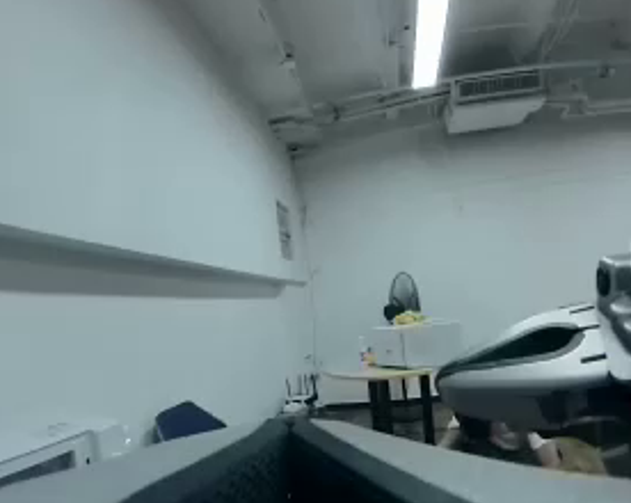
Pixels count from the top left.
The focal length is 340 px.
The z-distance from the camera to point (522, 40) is 3.00 m.
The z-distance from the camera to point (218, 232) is 1.96 m.
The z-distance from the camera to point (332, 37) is 2.67 m.
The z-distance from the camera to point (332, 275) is 3.95 m.
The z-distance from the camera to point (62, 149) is 0.91 m.
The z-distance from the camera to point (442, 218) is 3.83 m.
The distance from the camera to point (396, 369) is 2.15 m.
